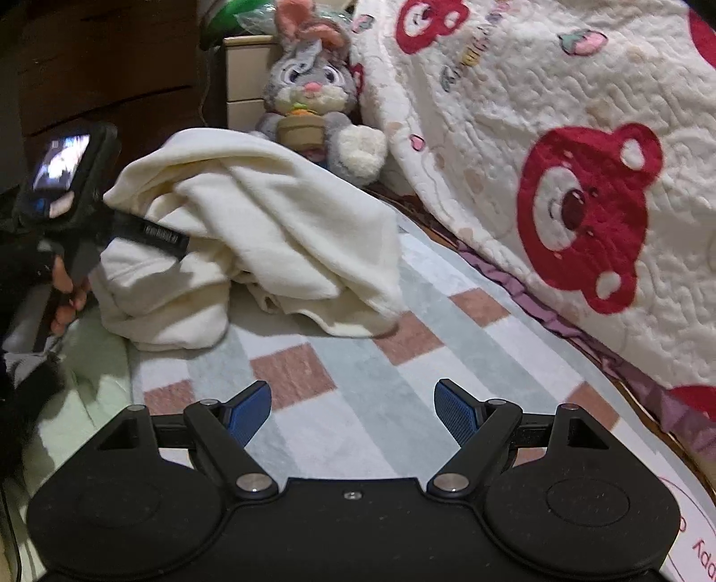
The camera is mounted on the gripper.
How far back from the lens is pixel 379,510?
The camera's distance to pixel 379,510 comes out to 0.051 meters.
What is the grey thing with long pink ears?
It is a plush rabbit.
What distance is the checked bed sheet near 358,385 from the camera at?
Along the camera's viewing axis, the checked bed sheet near 358,385 is 0.319 meters out.
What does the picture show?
A gripper faces a bed with a crumpled cream cloth, a plush rabbit and a bear-print quilt, while a hand holds a black device on the left.
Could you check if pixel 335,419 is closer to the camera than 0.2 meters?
No.
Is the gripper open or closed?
It is open.
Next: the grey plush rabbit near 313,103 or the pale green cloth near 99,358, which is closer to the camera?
Of the two, the grey plush rabbit near 313,103 and the pale green cloth near 99,358, the one nearest the camera is the pale green cloth.
